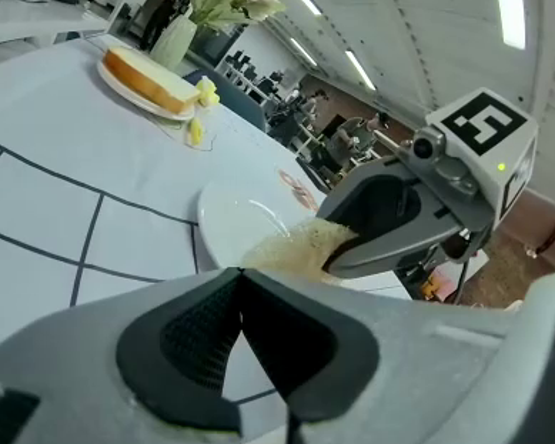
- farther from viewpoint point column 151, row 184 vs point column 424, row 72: point column 424, row 72
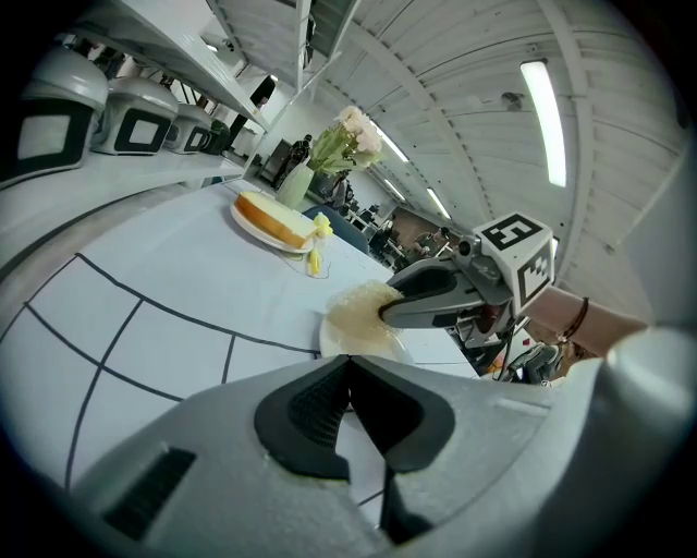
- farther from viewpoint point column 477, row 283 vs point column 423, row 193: point column 423, row 193
